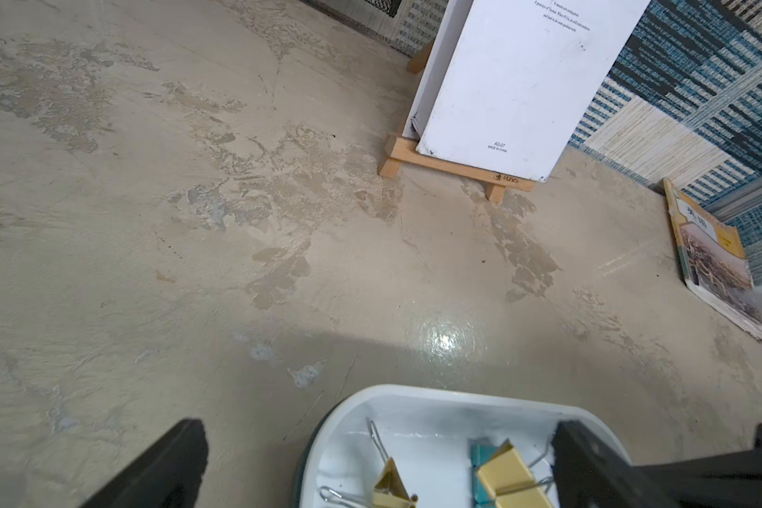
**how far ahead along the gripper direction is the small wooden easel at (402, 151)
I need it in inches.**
11.5 inches

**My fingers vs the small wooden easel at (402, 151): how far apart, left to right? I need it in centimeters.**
right by 1.9 centimeters

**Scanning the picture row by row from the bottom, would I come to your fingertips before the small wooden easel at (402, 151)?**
yes

